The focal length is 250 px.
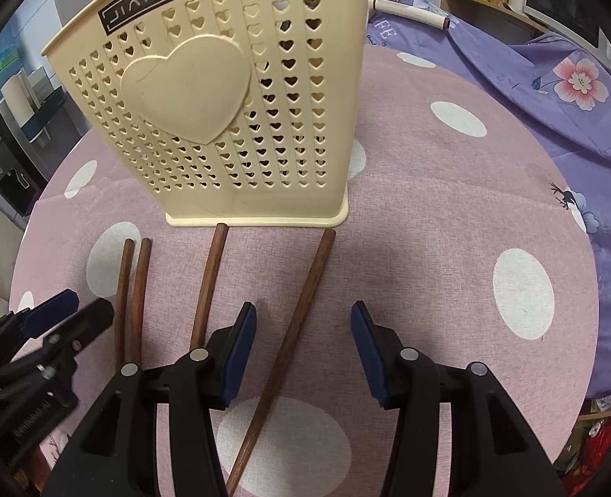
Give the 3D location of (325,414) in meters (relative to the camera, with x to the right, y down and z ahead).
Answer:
(0.010, 0.083, 0.103)

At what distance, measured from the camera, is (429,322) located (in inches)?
4.76

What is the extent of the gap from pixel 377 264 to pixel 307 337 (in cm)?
5.7

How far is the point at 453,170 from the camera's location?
17.1 centimetres

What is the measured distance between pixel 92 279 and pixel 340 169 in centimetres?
20.8

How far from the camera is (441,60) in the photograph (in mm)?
372

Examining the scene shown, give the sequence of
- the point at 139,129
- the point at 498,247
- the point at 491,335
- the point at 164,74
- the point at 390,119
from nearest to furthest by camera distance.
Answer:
the point at 164,74, the point at 139,129, the point at 491,335, the point at 498,247, the point at 390,119

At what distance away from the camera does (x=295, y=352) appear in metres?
0.12

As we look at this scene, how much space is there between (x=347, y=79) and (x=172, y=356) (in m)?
0.16

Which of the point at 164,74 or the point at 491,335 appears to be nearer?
the point at 164,74

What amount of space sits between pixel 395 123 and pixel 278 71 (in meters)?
0.18

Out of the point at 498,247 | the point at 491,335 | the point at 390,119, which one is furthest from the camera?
the point at 390,119

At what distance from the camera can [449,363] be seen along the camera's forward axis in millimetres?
108

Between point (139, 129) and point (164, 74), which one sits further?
point (139, 129)

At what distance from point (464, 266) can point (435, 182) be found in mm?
70

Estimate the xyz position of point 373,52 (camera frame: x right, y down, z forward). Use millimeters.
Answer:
(119, -337, 313)

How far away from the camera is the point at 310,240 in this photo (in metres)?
0.15

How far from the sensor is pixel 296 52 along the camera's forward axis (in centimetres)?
6.0

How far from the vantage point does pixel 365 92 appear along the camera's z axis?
0.770 feet

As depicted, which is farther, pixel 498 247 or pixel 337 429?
pixel 498 247

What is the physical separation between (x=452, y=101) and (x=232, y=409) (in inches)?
14.65

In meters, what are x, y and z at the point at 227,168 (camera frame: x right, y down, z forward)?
(-0.039, -0.040, 0.113)

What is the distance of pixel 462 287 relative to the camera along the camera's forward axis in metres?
0.13
